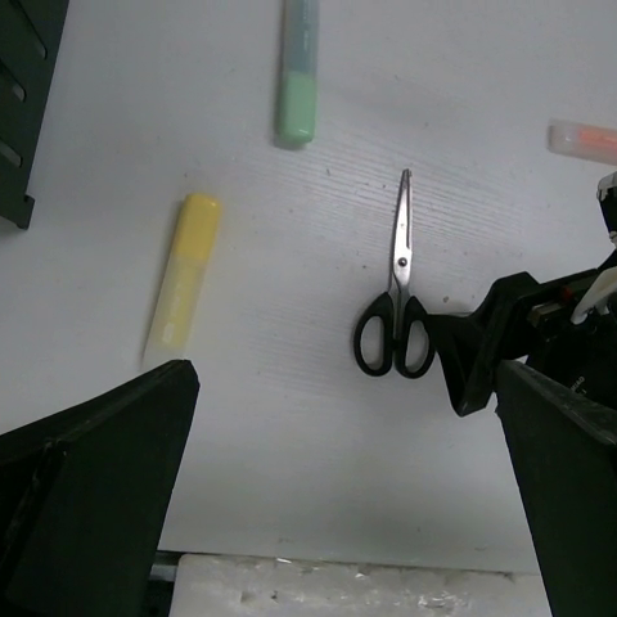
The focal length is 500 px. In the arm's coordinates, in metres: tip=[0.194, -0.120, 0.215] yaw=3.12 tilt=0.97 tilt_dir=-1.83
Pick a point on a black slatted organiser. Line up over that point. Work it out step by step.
Black slatted organiser: at (5, 41)
Where the gripper would land: (260, 350)
Error right in the picture ≈ -0.128 m
Error up in the picture ≈ 0.147 m
Picture right, in the arm's axes = (cos(yaw), sin(yaw)) = (cos(3.12), sin(3.12)) = (-1.000, 0.022)
Picture up, in the arm's axes = (-sin(yaw), cos(yaw)) = (-0.022, -1.000)
Move = error right × picture right + error up × picture up = -0.128 × (-1.000, 0.022) + 0.147 × (-0.022, -1.000) = (0.125, -0.150) m
New position = tip + move = (0.194, -0.120) + (0.125, -0.150) = (0.319, -0.270) m
Distance to move = √(0.125² + (-0.150)²) = 0.195 m
Lined up before moving (within 0.02 m)? 0.195 ≥ 0.02, so no
